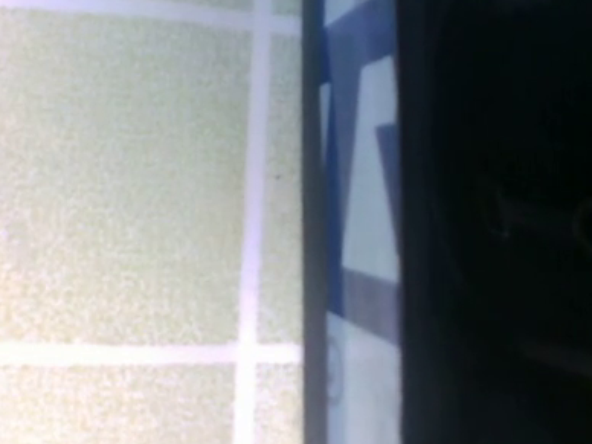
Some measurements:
<question>Give me the depth of pixel column 101, row 223.</question>
<answer>13.1 cm</answer>
<question>Please determine how far apart pixel column 101, row 223 and pixel column 148, row 290 are.</question>
<answer>1.2 cm</answer>
<question>What's the as-the-crow-flies distance from pixel column 98, row 159 to pixel column 203, row 366?</question>
<answer>3.3 cm</answer>
<question>Measure the straight-line distance from pixel column 104, row 145 to pixel column 234, row 424.</question>
<answer>4.5 cm</answer>
<question>How far is pixel column 286, row 45 from where the picture was taken?</question>
<answer>13.7 cm</answer>
<question>Find the distance between pixel column 104, row 145 and the camera.</question>
<answer>13.1 cm</answer>
